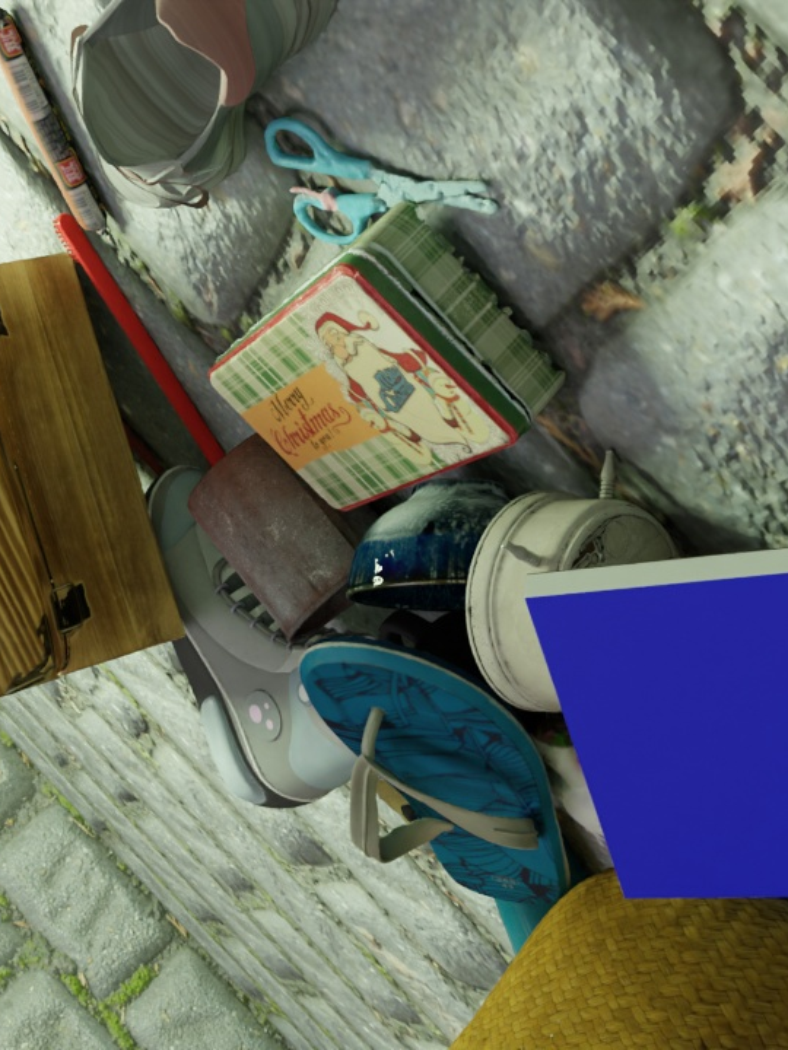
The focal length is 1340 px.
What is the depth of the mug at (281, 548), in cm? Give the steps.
Opposite edges: (231, 449), (350, 605)
Actual size across the line of sight: about 11.9 cm
Size in the image = sqrt((350 - 231)^2 + (605 - 449)^2) = 196 px
Distance from the camera = focal length * actual size / size in the image = 1340 * 11.9 / 196 = 81.4 cm
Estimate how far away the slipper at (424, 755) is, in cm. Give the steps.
Opposite edges: (352, 637), (554, 903)
Actual size across the line of sight: about 19.0 cm
Size in the image = sqrt((554 - 352)^2 + (903 - 637)^2) = 334 px
Distance from the camera = focal length * actual size / size in the image = 1340 * 19.0 / 334 = 76.2 cm
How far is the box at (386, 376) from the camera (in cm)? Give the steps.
Opposite edges: (287, 464), (492, 289)
Actual size across the line of sight: about 13.4 cm
Size in the image = sqrt((492 - 287)^2 + (464 - 289)^2) = 270 px
Distance from the camera = focal length * actual size / size in the image = 1340 * 13.4 / 270 = 66.5 cm
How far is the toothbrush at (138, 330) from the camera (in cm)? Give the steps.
Opposite edges: (58, 214), (215, 461)
Actual size across the line of sight: about 19.7 cm
Size in the image = sqrt((215 - 58)^2 + (461 - 214)^2) = 293 px
Distance from the camera = focal length * actual size / size in the image = 1340 * 19.7 / 293 = 90.1 cm
